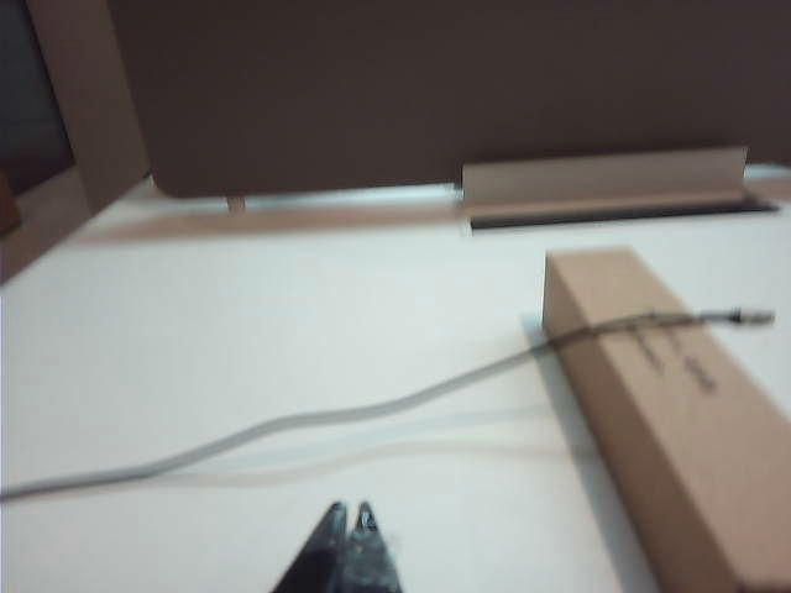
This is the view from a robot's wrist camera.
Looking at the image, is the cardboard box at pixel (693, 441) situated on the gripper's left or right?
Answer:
right
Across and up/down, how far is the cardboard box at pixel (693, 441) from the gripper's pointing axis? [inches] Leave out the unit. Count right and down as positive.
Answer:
[5.4, 3.9]
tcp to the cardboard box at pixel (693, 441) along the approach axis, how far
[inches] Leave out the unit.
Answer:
5.0
